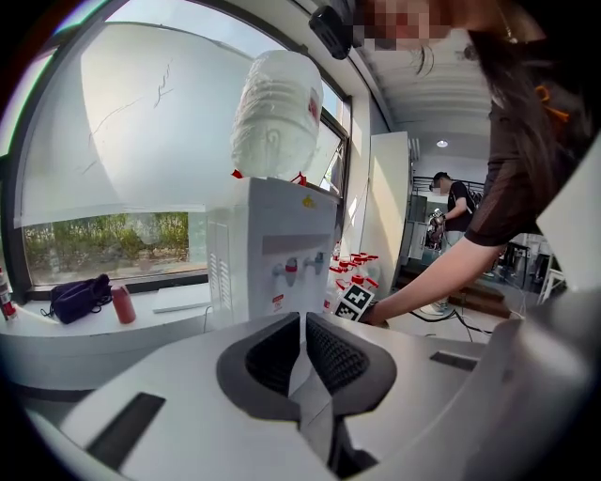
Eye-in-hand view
Operator: I wonder if the dispenser at (273,253) is further away from the camera than the point at (324,171). Not visible? Then just say 'n/a'.
Robot: No
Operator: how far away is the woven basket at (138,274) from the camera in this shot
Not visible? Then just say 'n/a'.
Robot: n/a
